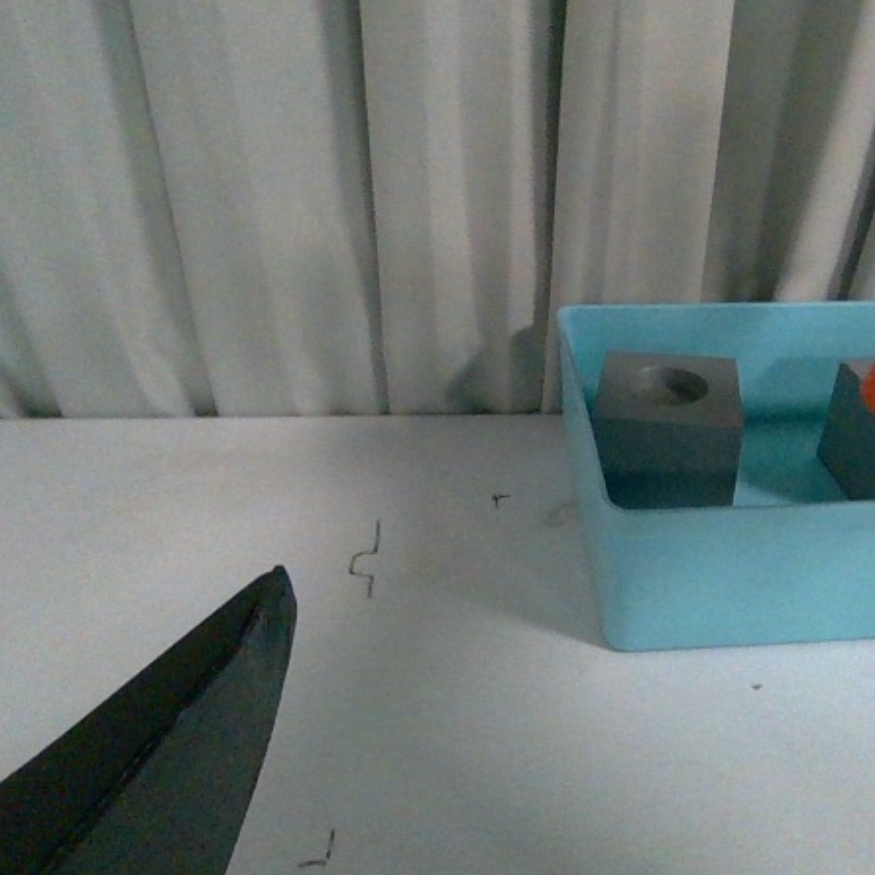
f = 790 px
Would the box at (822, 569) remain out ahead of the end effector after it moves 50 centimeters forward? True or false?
False
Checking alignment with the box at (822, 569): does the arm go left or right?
right
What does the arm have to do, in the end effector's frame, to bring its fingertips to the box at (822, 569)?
Right: 14.0 centimeters, down: 19.4 centimeters, forward: 22.4 centimeters
